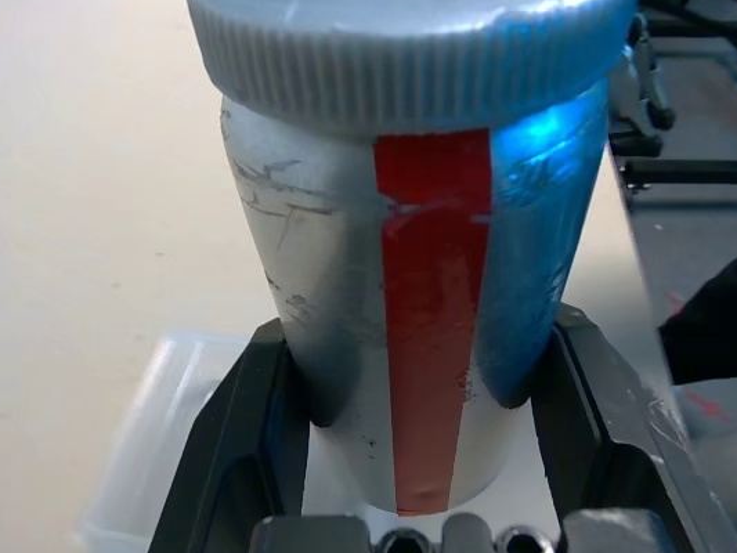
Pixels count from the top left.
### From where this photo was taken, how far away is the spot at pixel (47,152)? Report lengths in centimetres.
Around 37.8cm.

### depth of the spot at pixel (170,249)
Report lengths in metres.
About 0.316m.

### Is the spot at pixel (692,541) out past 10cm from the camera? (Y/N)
N

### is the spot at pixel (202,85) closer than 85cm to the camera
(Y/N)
Y

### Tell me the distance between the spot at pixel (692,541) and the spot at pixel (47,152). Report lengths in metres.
approx 0.423m

